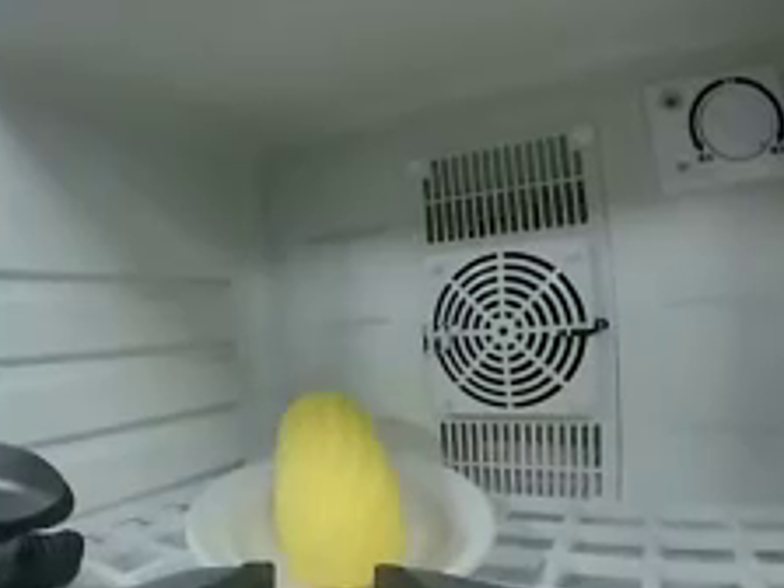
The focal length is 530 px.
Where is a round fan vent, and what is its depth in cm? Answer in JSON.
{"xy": [509, 323], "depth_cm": 26.6}
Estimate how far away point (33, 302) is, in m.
0.232
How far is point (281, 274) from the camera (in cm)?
34.9
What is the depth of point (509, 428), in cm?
26.8
